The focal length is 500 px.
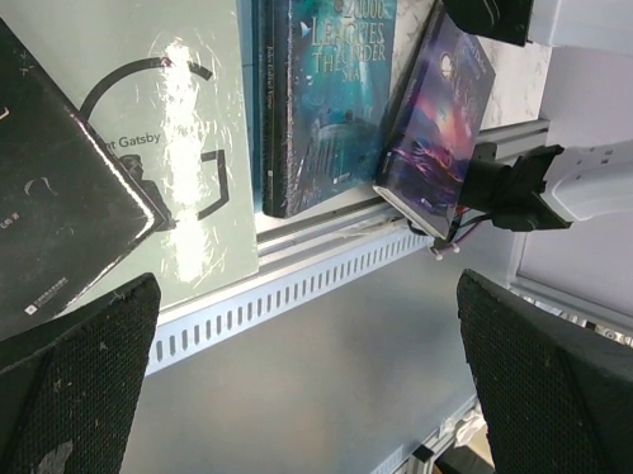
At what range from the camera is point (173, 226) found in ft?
1.032

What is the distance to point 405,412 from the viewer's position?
0.752m

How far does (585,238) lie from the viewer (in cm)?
82.1

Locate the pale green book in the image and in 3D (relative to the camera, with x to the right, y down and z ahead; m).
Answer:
[170, 134], at (-0.087, -0.061, 0.293)

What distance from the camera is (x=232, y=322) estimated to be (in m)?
0.426

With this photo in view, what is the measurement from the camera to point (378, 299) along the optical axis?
592mm

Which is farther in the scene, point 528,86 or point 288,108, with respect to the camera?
point 528,86

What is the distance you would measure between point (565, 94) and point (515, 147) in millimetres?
145

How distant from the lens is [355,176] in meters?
0.434

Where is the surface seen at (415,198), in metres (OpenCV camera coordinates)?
(0.098, -0.039, 0.494)

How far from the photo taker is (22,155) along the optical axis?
231 mm

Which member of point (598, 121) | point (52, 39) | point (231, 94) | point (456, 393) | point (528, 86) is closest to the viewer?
point (52, 39)

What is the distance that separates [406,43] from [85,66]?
328mm

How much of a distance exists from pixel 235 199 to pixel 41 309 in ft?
0.445

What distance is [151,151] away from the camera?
28.9cm

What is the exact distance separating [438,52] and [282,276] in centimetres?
26.5

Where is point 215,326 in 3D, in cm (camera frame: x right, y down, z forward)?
(-8.4, 7.3, 41.3)

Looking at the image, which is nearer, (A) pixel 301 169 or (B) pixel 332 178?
(A) pixel 301 169
